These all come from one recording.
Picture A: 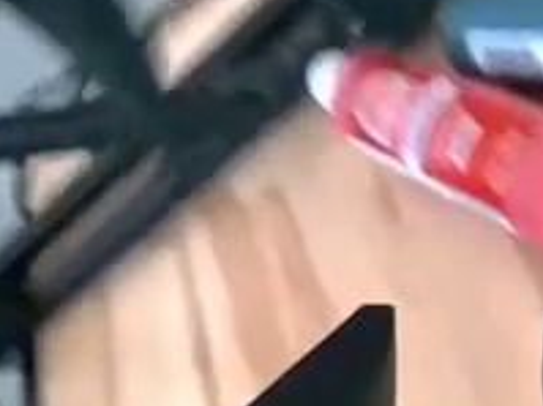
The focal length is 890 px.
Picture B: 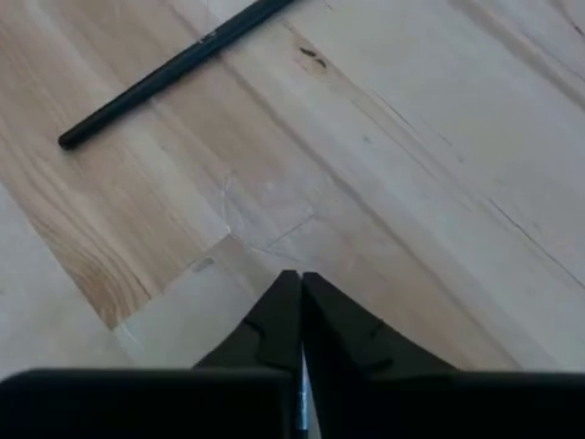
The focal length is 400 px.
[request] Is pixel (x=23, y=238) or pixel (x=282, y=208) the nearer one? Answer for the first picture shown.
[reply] pixel (x=282, y=208)
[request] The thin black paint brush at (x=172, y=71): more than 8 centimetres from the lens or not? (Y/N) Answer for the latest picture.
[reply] Y
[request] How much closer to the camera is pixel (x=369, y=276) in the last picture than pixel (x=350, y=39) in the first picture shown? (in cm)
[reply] 34.8
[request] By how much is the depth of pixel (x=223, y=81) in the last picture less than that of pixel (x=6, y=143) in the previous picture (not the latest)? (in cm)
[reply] 36.3
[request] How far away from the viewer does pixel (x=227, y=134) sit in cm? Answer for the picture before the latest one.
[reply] 50.1
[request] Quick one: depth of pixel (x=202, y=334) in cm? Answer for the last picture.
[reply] 9.9
